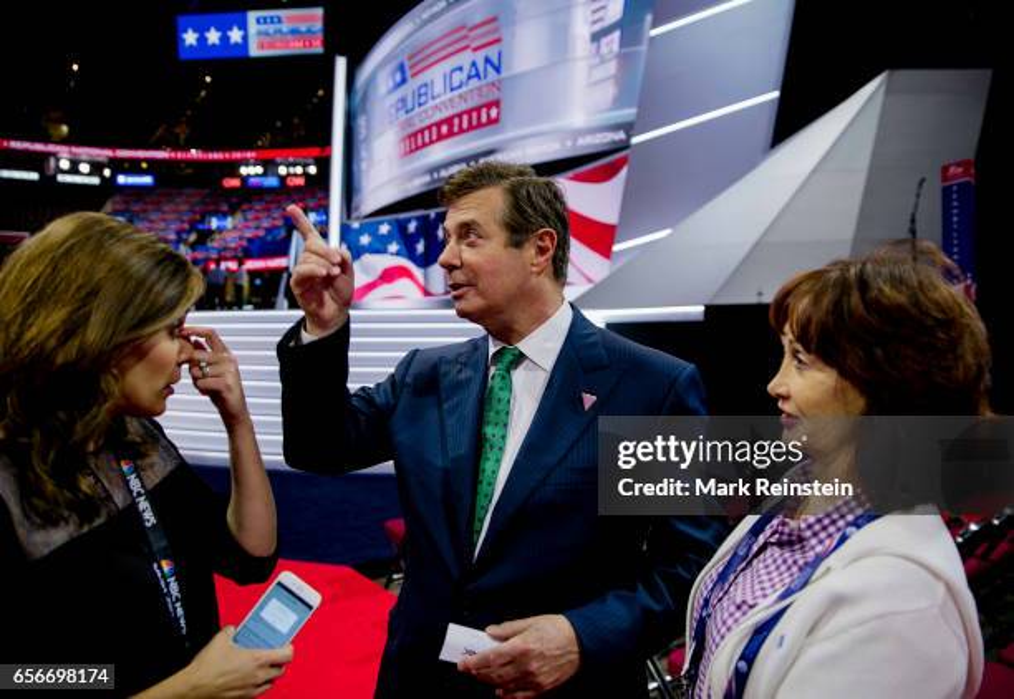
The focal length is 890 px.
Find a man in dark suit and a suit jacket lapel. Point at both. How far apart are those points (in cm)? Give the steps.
Man in dark suit: at (497, 456), depth: about 128.0 cm
Suit jacket lapel: at (555, 418), depth: about 126.6 cm
Difference in the image plane: about 10.0 cm
Depth difference = 128.0 - 126.6 = 1.4 cm
Straight-line distance = sqrt(difference in the image plane^2 + depth difference^2) = sqrt(10.0^2 + 1.4^2) = 10.1 cm
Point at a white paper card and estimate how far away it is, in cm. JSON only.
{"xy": [464, 643], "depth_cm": 114.5}
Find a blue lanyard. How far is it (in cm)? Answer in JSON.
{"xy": [158, 549], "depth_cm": 107.4}
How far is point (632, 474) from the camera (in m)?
1.257
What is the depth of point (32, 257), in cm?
101.6
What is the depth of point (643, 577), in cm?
126.3
